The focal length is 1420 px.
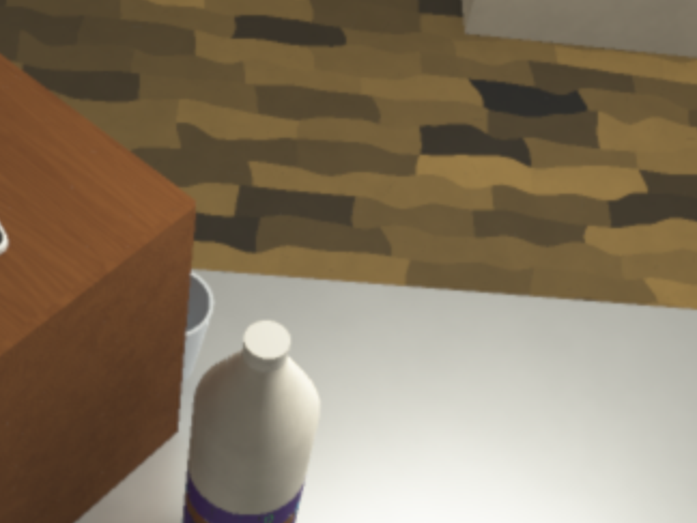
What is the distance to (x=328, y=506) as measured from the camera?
120.3 cm

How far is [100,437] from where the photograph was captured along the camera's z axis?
1101mm

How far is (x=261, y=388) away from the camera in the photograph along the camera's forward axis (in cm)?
93.3

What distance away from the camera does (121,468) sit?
1173 mm

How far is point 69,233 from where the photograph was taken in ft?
3.17

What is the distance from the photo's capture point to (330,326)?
4.340ft

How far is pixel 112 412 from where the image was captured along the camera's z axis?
1091mm

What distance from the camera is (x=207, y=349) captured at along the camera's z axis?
4.224ft

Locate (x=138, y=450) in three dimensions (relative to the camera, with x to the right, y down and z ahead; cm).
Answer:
(-17.5, 15.8, 118.1)

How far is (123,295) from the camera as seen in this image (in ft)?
3.24
